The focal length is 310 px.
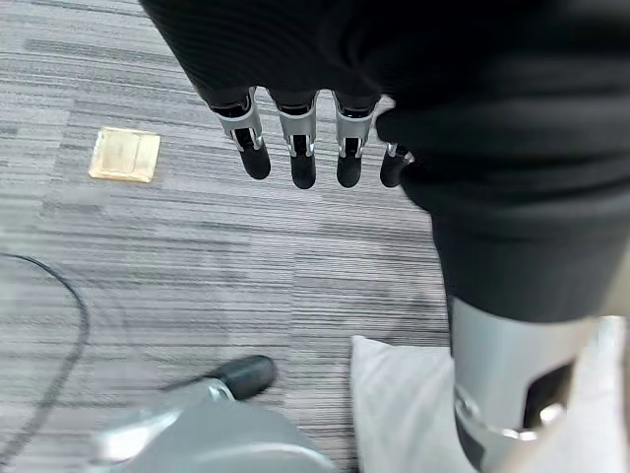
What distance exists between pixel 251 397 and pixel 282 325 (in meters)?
0.14

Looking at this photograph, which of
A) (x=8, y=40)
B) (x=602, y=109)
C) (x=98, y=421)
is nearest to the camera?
(x=602, y=109)

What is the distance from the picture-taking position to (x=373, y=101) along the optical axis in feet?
0.45

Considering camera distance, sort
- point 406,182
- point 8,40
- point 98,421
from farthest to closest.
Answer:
point 8,40
point 98,421
point 406,182

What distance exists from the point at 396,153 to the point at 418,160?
0.11 m

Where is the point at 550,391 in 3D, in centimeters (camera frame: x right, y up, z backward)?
(4.8, -2.9, -6.5)

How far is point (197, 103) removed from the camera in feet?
2.29

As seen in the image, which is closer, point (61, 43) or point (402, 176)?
point (402, 176)

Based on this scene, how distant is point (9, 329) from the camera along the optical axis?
52.3cm

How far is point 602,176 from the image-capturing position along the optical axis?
0.05 m

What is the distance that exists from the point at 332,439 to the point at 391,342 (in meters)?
0.21

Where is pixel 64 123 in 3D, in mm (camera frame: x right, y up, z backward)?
(-527, 267, -631)

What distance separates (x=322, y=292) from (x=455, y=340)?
570 millimetres

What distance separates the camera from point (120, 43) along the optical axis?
0.71 metres

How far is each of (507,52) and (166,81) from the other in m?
0.84

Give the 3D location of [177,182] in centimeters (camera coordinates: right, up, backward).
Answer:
(-29.7, 14.7, -63.6)

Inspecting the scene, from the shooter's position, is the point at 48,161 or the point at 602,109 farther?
the point at 48,161

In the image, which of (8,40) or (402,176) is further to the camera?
(8,40)

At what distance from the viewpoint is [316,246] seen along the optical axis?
66.3 centimetres

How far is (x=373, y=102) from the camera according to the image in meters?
0.14

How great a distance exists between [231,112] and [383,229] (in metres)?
0.59

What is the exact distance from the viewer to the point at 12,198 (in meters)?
0.58

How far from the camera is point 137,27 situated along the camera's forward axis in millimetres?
730
